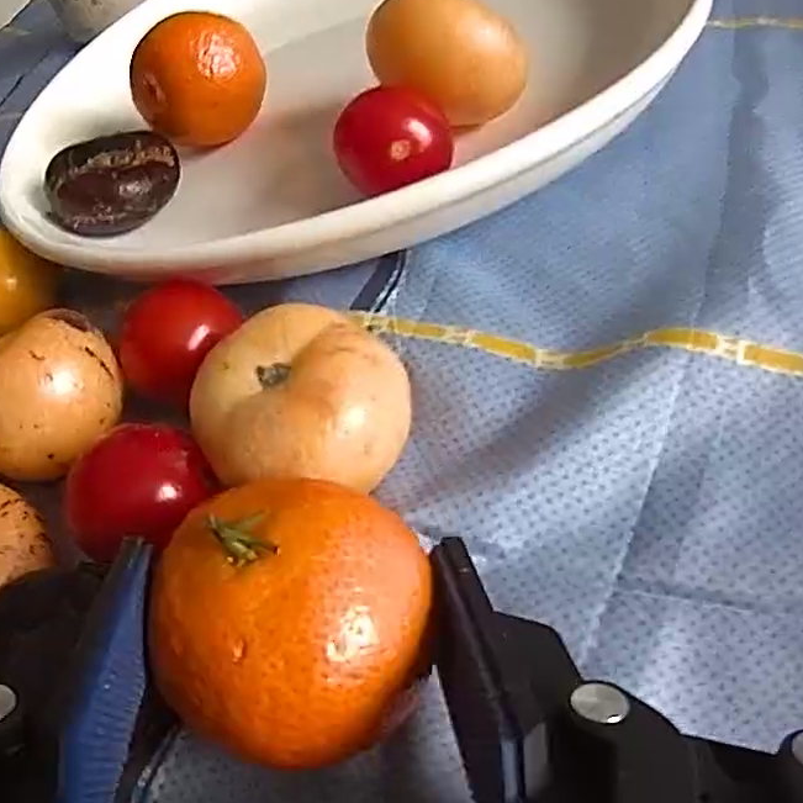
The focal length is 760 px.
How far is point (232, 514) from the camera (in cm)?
11.3
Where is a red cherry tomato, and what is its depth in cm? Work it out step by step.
Location: (394, 141)
Opposite edges: (336, 155), (443, 117)
Span in the image = √((443 - 336)² + (155 - 117)²) = 114 px
Real span ≈ 2.9 cm
Distance = focal length · real span / span in the image = 760 · 2.9 / 114 = 19.3 cm
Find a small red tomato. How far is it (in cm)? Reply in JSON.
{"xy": [140, 475], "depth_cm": 14.5}
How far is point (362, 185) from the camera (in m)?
0.187
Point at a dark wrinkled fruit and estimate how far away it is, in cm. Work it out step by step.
Location: (105, 185)
Opposite edges: (49, 200), (179, 169)
Span in the image = √((179 - 49)² + (200 - 169)²) = 134 px
Real span ≈ 4.2 cm
Distance = focal length · real span / span in the image = 760 · 4.2 / 134 = 23.8 cm
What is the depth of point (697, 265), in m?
0.155
